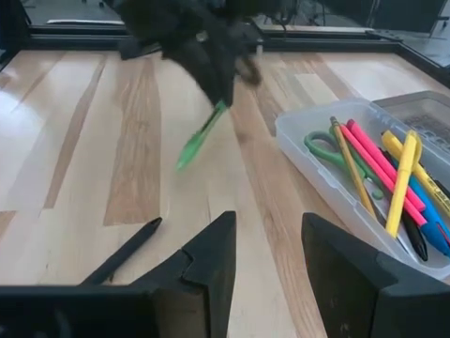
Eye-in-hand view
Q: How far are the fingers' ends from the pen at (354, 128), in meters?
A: Roughly 0.274 m.
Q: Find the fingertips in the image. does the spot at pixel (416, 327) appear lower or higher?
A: Lower.
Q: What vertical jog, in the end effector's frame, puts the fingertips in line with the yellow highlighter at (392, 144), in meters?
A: Down by 0.030 m.
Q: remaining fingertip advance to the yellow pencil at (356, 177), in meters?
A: Roughly 0.178 m.
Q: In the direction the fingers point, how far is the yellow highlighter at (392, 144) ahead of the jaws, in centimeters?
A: Roughly 21.8 cm.
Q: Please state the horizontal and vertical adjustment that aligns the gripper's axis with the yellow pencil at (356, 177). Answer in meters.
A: Right by 0.100 m; down by 0.053 m.
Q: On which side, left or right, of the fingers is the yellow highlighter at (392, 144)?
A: Right.
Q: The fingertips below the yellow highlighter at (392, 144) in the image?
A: Yes.
